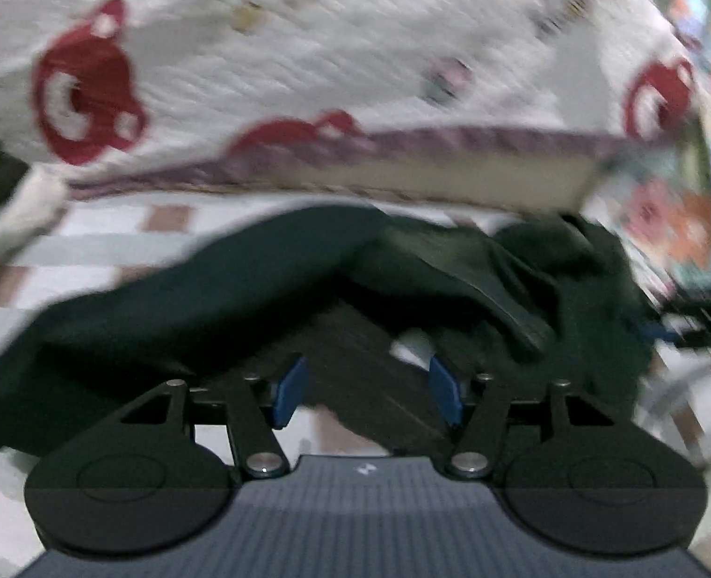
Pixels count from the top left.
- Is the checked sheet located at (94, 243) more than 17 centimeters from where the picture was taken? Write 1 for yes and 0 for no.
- 1
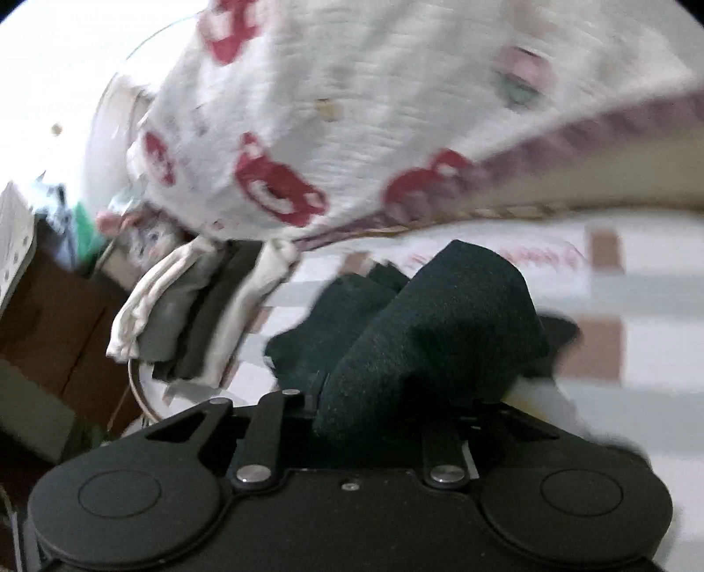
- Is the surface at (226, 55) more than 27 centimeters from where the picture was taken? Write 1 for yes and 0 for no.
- 1
